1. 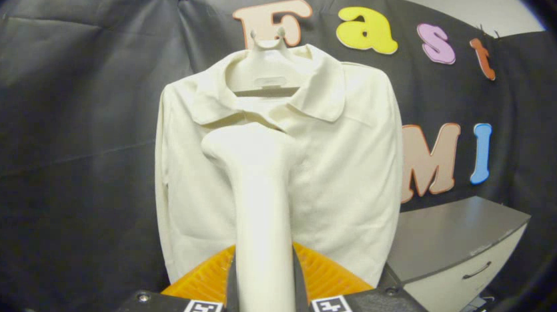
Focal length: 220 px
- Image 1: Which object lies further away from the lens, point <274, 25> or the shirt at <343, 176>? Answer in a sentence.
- Comparing how far point <274, 25> and the shirt at <343, 176> are from the camera, the farther is point <274, 25>.
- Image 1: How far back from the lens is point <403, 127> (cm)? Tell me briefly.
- From the lens, point <403, 127> is about 66.1 cm away.
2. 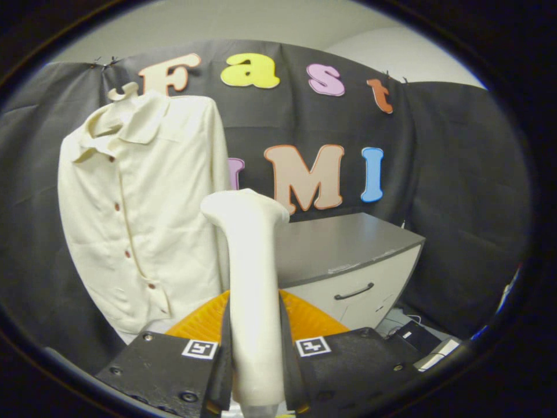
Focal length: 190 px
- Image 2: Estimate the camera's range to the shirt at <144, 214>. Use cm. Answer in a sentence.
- Relative to the camera, the shirt at <144, 214> sits at a depth of 27.6 cm.
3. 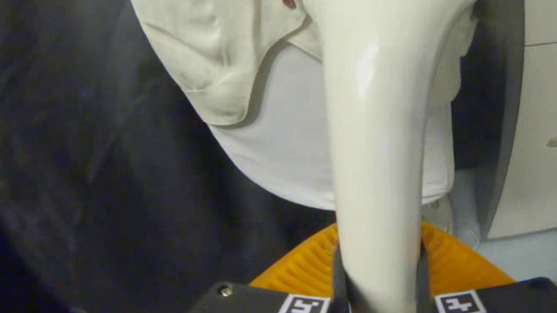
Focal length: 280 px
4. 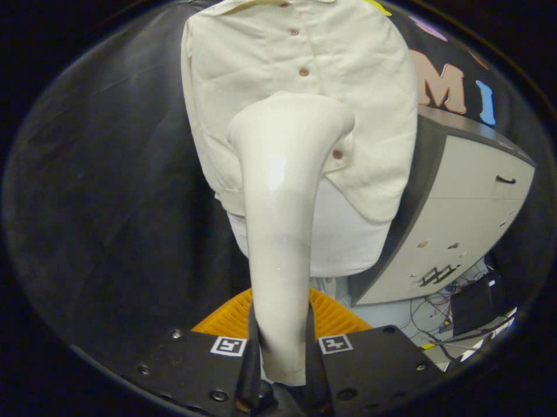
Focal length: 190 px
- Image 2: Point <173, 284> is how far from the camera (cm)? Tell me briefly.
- The distance between the lens and point <173, 284> is 29.9 cm.
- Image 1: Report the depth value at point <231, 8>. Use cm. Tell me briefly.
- Point <231, 8> appears at a camera distance of 62.2 cm.
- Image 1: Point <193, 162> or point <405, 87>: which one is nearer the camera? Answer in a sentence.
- Of point <193, 162> and point <405, 87>, the camera is closer to point <193, 162>.
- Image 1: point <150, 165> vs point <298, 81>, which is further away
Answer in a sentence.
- Measured from the camera, the farther of point <150, 165> and point <298, 81> is point <150, 165>.
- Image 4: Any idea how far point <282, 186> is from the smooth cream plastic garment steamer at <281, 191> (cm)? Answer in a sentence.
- Measured in 3D, the distance from point <282, 186> to the smooth cream plastic garment steamer at <281, 191> is 0.3 cm.
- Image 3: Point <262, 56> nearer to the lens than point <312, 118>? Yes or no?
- yes
